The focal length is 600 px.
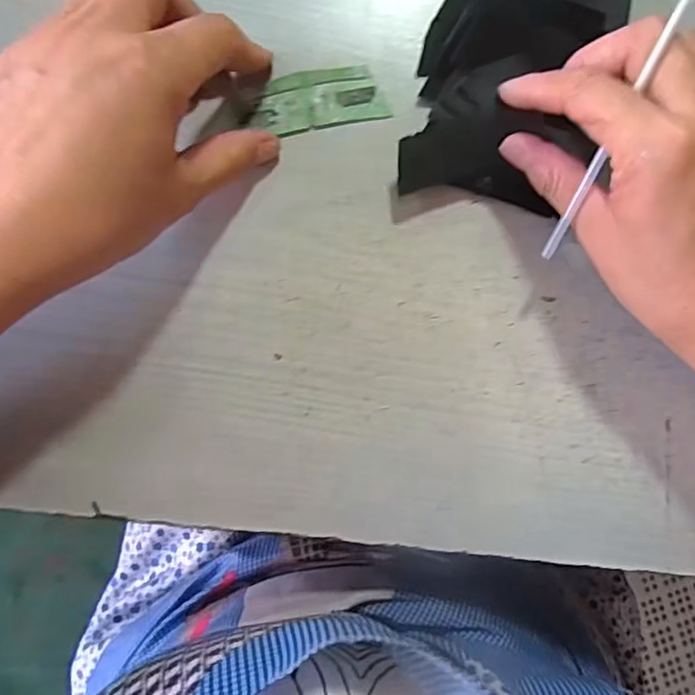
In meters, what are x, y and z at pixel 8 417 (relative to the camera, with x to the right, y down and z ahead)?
(-0.153, 0.031, 0.287)

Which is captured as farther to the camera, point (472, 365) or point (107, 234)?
point (472, 365)

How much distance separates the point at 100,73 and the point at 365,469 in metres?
0.192

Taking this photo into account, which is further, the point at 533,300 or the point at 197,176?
the point at 533,300

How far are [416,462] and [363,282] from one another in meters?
0.089

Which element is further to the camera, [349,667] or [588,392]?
[588,392]

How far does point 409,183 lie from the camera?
0.897 feet

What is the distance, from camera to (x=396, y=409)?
283 mm

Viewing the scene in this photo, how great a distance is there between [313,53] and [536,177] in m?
0.124

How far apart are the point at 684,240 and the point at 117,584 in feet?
1.337

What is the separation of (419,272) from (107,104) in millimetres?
148

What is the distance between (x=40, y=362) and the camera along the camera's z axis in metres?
0.288

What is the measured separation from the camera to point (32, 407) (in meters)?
0.288

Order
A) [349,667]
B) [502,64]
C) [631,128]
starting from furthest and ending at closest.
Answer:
1. [502,64]
2. [349,667]
3. [631,128]

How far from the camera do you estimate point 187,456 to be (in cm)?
27.9

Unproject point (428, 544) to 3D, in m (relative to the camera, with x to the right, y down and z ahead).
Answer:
(0.039, 0.092, 0.283)

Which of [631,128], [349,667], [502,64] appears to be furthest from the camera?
[502,64]

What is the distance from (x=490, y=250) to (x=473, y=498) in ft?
0.390

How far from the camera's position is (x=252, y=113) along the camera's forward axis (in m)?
0.282

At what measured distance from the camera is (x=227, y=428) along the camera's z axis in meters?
0.280

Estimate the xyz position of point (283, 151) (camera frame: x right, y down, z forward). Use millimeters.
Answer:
(-30, -93, 281)

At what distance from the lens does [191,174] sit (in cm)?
24.0

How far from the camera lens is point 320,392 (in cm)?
28.2
